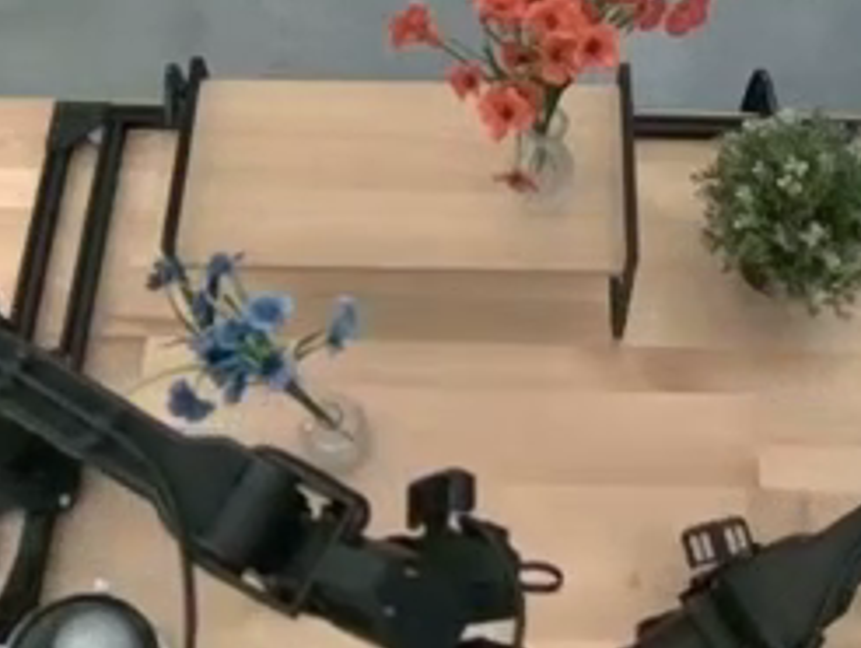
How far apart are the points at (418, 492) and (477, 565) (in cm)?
10.7
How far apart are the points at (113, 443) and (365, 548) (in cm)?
15.5
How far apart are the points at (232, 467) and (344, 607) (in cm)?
10.2
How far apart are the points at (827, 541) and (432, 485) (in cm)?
26.7
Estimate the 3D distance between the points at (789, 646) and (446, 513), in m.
0.239
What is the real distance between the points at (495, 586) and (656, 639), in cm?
17.2
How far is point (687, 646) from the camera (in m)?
0.773
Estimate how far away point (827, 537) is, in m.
0.710
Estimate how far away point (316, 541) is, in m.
0.641
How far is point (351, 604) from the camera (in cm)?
62.0
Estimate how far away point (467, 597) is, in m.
0.690
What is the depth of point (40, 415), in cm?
62.9
